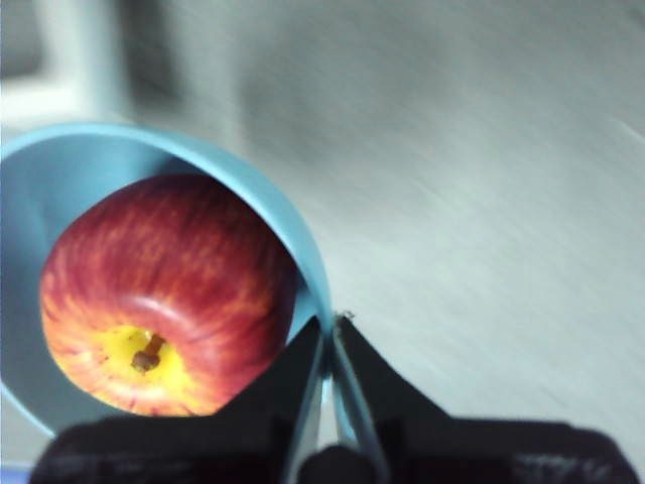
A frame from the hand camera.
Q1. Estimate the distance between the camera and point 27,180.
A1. roughly 13.6 cm

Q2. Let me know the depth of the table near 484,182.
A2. roughly 23.7 cm

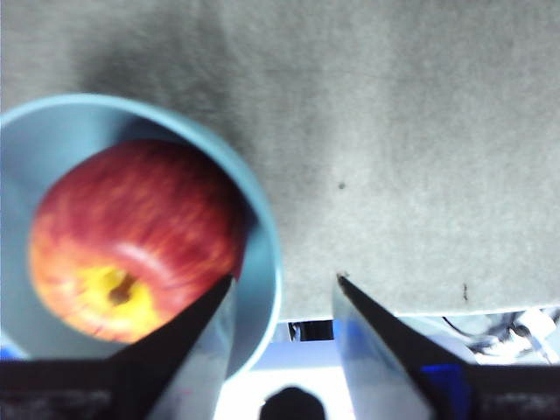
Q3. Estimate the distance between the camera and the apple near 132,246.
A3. roughly 11.7 cm

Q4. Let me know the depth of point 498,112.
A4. roughly 15.9 cm

